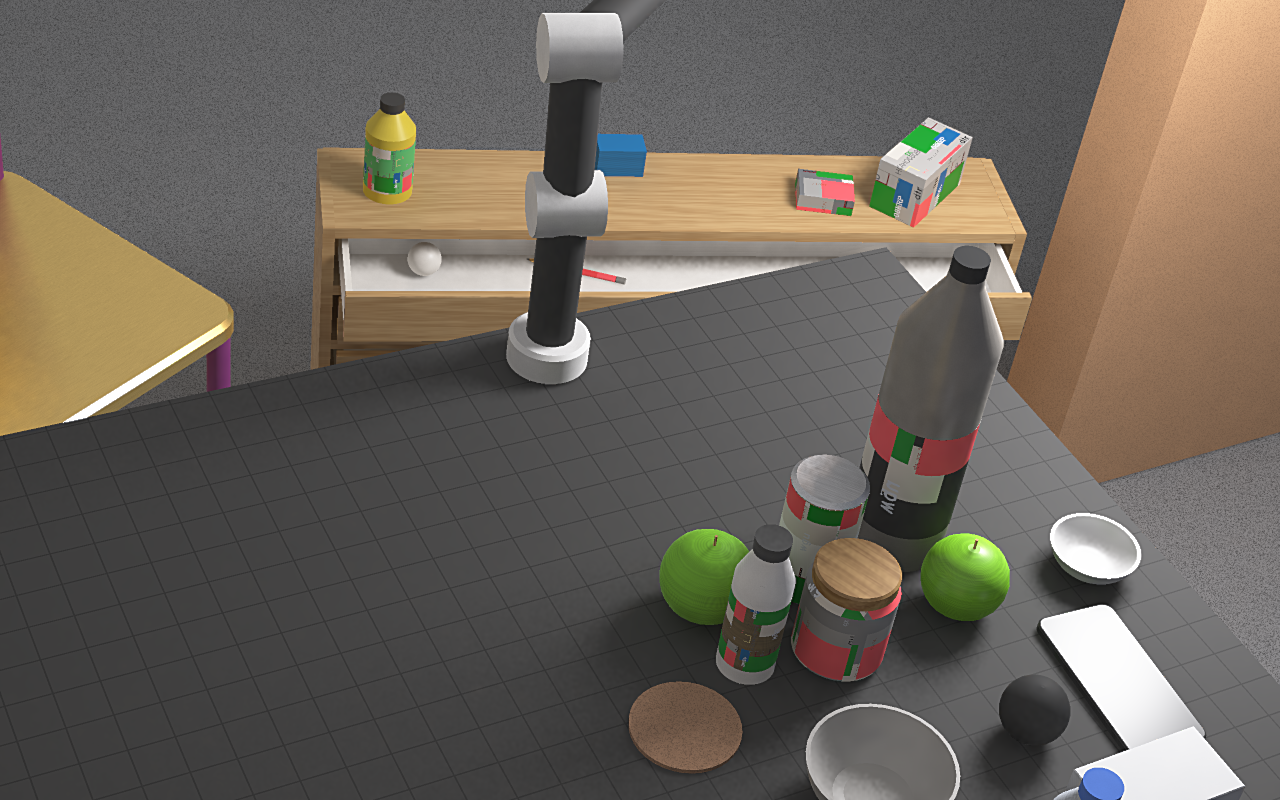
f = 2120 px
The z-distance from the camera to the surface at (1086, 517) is 6 ft.
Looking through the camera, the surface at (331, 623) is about 6 ft away.
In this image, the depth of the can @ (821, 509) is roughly 6 ft.
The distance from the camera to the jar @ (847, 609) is 6 ft.
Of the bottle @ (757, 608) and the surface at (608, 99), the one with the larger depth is the surface at (608, 99).
